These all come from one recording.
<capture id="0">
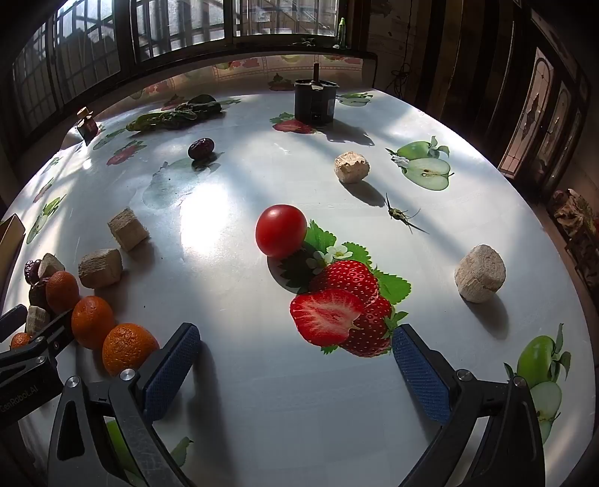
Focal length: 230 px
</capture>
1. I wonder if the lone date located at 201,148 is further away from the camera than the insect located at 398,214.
Yes
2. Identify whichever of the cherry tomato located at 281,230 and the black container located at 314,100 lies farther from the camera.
The black container
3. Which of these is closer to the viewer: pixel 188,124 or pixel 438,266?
Pixel 438,266
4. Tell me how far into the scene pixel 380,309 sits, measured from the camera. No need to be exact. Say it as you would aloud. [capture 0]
One hundred twenty-one millimetres
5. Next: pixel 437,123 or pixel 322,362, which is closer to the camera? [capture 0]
Pixel 322,362
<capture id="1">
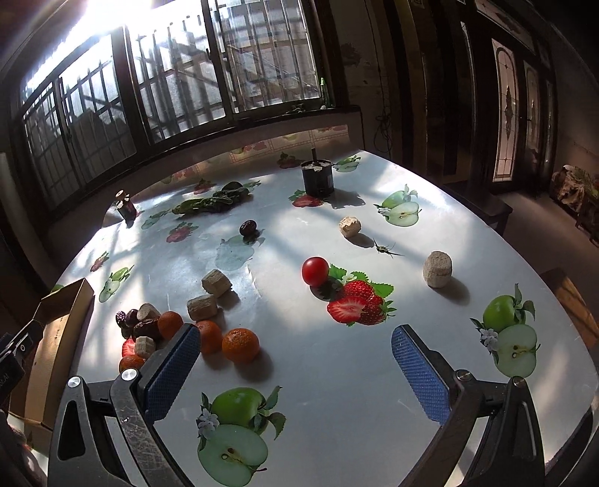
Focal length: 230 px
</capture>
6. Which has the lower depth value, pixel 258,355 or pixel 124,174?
Pixel 258,355
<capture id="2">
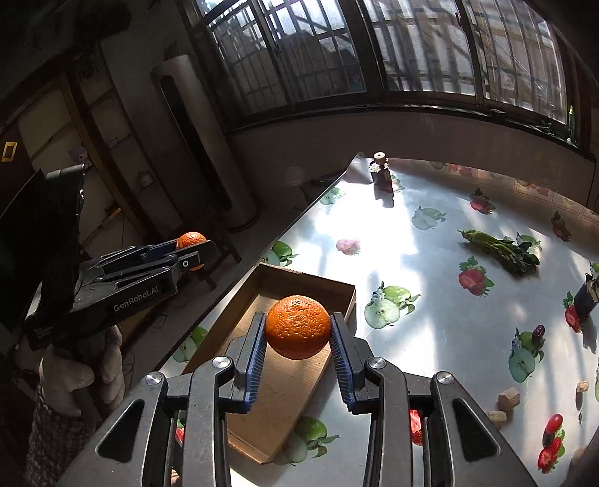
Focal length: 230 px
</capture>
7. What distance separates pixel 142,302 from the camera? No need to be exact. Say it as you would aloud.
One hundred sixteen millimetres
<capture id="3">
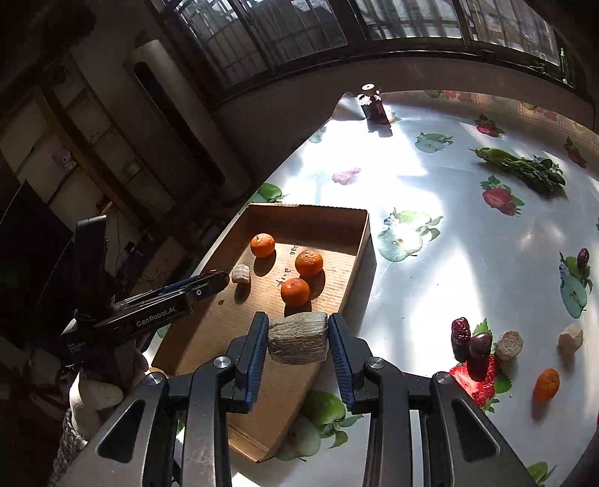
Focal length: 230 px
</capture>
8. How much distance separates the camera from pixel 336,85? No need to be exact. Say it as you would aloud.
One thousand twenty-three millimetres
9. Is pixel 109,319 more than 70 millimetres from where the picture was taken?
Yes
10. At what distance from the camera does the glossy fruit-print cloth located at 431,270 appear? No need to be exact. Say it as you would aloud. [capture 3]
Two hundred twenty-six millimetres
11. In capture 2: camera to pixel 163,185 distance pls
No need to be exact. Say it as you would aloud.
One thousand six hundred twenty-nine millimetres
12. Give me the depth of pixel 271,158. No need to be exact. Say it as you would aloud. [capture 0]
Two hundred fourteen millimetres
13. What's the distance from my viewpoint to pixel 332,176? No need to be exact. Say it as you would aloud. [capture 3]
Four hundred millimetres
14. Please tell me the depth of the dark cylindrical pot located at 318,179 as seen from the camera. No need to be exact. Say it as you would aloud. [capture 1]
Four hundred eight millimetres
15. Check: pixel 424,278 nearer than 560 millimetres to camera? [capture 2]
Yes
